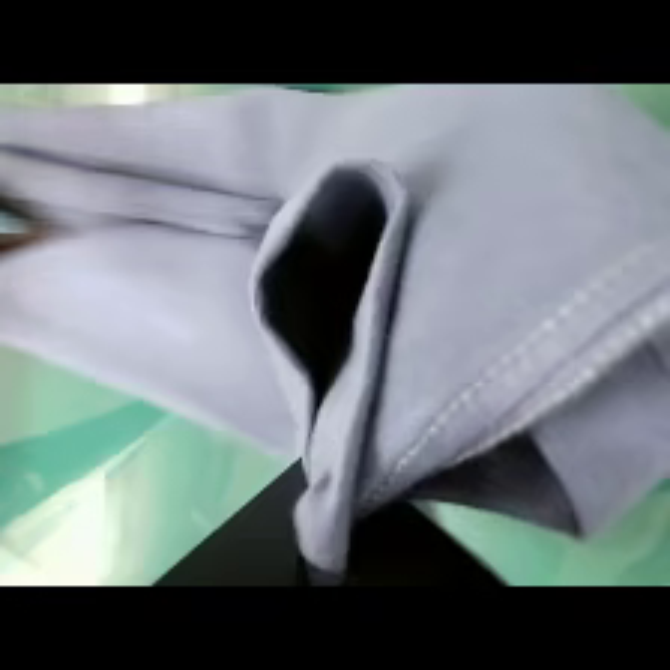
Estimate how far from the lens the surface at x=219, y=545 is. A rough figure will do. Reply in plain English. The distance between the camera and the surface at x=219, y=545 comes out to 12 cm.
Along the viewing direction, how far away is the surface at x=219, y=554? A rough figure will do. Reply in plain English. The camera is separated from the surface at x=219, y=554 by 11 cm.
